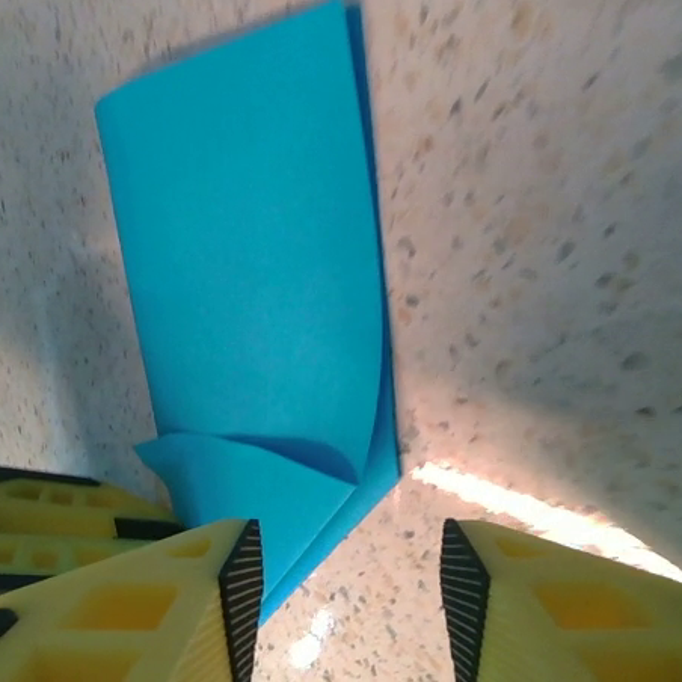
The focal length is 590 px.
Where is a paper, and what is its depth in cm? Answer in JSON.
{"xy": [251, 263], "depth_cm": 14.6}
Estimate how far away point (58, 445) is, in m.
0.25
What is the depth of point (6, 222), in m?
0.25
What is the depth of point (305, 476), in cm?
14.4
